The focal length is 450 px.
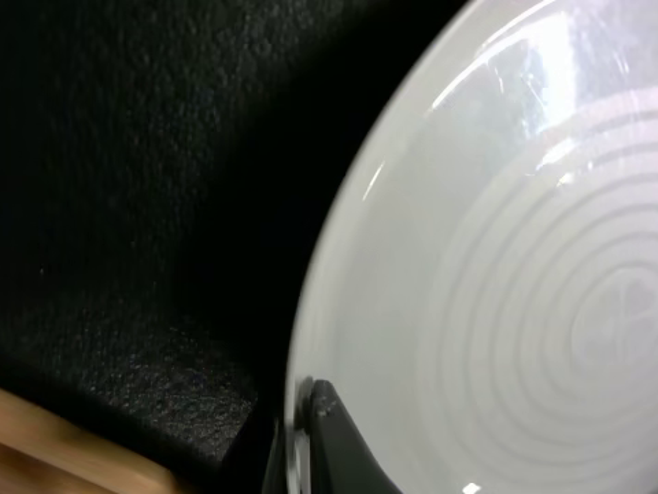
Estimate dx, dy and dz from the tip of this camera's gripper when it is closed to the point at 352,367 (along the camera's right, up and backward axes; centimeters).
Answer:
(1.2, 0.8, -0.3)

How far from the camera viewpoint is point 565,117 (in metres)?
0.097

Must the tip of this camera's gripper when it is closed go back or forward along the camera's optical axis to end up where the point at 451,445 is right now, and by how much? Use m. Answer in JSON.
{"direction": "forward", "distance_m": 0.020}

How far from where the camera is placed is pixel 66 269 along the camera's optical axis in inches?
3.12

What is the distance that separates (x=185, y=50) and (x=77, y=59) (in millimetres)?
18

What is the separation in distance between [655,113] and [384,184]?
2.60 inches

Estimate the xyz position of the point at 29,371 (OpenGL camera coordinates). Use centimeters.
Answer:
(-5.8, -2.4, -8.2)

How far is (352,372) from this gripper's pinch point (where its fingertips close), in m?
0.014

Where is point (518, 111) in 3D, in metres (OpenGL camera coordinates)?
(0.039, 0.028, -0.094)

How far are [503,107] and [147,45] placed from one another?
6.9cm

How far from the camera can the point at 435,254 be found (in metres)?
0.097

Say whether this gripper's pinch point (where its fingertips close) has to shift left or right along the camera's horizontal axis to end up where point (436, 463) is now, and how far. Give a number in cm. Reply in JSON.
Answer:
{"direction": "right", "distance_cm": 3.4}

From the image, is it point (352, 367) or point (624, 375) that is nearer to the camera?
point (352, 367)

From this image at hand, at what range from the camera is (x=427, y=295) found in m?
0.100

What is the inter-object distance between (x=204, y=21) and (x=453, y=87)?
0.048 metres

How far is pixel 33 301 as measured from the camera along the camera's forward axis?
0.259ft

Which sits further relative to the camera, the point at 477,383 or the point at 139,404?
the point at 477,383

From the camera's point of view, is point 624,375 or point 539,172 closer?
point 539,172

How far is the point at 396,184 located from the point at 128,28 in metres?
0.056

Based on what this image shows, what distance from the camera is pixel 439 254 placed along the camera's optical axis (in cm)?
9.8

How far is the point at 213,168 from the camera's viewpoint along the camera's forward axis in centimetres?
8.2

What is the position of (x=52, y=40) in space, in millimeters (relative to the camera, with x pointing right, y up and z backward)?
(-45, 34, -69)

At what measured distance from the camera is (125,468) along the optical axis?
0.093m

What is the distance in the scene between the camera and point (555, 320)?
11.2cm
